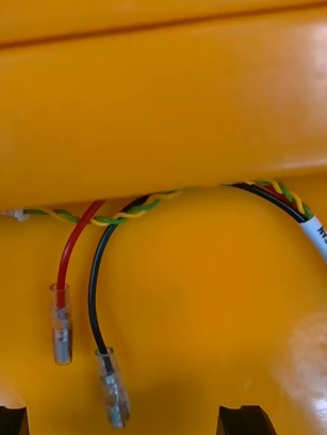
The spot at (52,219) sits 0.107 m from the camera.
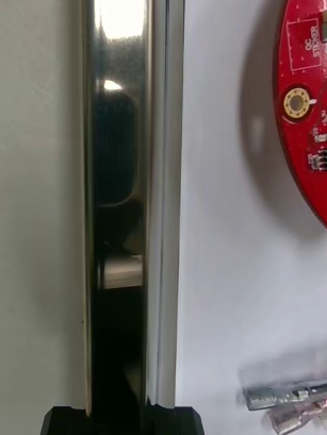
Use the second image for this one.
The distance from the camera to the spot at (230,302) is 0.128 m.
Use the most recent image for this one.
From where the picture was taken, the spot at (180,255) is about 0.123 m away.
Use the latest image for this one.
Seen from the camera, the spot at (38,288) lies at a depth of 0.120 m.
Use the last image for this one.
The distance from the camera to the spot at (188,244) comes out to 0.123 m.
